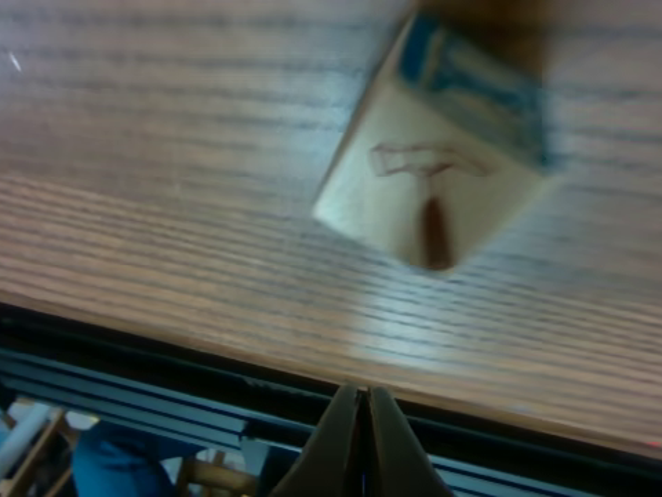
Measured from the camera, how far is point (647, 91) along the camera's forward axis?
0.078m

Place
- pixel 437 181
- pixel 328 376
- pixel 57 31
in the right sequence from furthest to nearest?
pixel 328 376 → pixel 57 31 → pixel 437 181

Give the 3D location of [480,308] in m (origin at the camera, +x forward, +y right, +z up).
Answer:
(0.132, 0.045, -0.018)

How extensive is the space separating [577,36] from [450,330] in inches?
3.68

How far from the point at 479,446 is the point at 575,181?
12.8cm

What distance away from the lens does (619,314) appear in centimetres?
11.8

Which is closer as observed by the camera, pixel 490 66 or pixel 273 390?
pixel 490 66

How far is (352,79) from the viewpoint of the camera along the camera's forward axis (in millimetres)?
92

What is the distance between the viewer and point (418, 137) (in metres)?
0.065

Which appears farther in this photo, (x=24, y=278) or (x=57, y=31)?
(x=24, y=278)

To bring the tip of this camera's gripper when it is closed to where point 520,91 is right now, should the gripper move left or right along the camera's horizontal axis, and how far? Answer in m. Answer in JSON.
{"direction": "right", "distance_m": 0.028}

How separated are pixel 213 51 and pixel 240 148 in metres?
0.024

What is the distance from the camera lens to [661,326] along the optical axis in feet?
0.386

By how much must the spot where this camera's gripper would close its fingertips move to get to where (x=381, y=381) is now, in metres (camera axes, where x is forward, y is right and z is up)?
(0.083, 0.014, -0.019)

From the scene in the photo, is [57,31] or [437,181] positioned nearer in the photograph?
[437,181]

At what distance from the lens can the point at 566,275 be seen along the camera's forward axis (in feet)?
0.374

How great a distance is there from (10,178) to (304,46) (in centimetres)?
11.2

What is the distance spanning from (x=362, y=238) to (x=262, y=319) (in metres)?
0.096

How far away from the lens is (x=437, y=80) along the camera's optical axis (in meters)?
0.066

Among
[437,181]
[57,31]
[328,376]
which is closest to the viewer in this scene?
[437,181]

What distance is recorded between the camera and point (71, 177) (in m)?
0.138

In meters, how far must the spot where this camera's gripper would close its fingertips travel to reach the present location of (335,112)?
0.065

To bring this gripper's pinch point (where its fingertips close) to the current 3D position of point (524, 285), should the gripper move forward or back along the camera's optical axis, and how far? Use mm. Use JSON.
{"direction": "forward", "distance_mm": 26}

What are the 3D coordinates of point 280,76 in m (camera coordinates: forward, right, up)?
(0.096, -0.011, 0.037)

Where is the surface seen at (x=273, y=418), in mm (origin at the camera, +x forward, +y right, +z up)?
(189, -24, -71)

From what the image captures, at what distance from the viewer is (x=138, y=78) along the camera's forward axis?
10.6cm

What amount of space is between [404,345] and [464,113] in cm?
10.6
